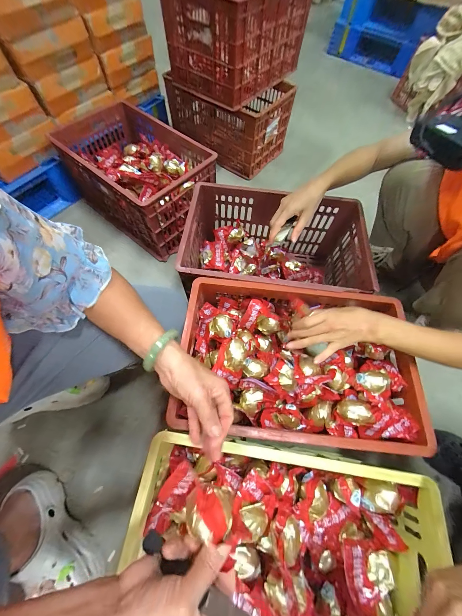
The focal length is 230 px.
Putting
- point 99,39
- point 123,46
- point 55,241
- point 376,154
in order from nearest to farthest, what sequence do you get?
1. point 55,241
2. point 376,154
3. point 99,39
4. point 123,46

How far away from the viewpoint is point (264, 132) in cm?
90.8

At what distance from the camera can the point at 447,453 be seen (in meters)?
0.560

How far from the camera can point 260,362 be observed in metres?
0.480

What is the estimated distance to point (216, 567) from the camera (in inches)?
8.85

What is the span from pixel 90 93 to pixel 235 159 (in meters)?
0.557

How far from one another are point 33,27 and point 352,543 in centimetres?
133.1

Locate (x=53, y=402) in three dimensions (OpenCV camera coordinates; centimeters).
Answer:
(-42.8, 22.8, 55.7)

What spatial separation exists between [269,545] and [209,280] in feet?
1.583

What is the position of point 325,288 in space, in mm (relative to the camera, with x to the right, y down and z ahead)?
(209, -42, 511)

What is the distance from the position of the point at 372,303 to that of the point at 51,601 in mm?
633

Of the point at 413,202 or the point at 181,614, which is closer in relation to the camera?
the point at 181,614

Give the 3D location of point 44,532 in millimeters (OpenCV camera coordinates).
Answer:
(-352, 423, 436)

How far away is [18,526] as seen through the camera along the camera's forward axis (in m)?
0.426

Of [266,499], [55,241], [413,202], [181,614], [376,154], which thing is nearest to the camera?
[181,614]

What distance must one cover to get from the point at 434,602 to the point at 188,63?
1292 mm

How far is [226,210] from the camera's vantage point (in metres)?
0.710

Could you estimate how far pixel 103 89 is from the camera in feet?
2.701

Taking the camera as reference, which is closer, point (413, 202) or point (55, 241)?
point (55, 241)

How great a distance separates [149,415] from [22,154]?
934 millimetres

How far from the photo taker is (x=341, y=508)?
41.7 cm

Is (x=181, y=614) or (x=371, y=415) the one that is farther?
(x=371, y=415)

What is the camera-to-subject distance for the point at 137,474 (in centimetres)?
54.7
